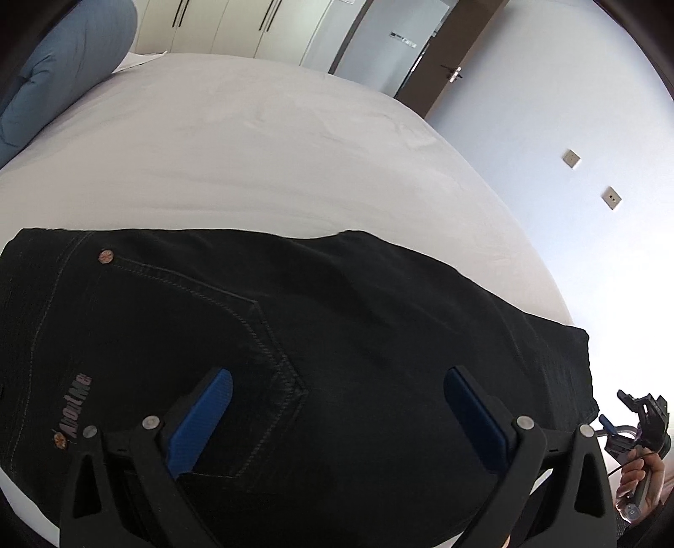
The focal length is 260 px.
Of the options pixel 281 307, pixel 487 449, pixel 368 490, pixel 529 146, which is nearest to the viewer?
pixel 487 449

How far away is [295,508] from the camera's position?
0.316 feet

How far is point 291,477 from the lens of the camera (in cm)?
10.7

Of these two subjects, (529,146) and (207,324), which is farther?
(529,146)

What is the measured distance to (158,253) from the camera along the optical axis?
153 millimetres

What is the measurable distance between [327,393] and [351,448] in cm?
3.5

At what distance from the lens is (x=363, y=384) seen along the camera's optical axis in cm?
15.7

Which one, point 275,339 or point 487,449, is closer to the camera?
point 487,449

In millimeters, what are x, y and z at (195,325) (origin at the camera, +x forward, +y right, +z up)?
(137, -82, -20)

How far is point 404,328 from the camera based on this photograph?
19.5cm

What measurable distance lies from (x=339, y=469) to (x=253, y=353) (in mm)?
81

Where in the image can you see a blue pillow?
(63,76)

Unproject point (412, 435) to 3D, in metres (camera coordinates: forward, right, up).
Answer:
(0.144, 0.048, -0.091)

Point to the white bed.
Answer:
[253, 148]

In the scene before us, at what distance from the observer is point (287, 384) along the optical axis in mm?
139

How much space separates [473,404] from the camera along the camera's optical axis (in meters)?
0.081

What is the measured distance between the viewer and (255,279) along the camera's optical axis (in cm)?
17.5

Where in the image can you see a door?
(442, 63)

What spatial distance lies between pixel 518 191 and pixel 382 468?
1.816 metres

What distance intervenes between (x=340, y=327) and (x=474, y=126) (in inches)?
88.73
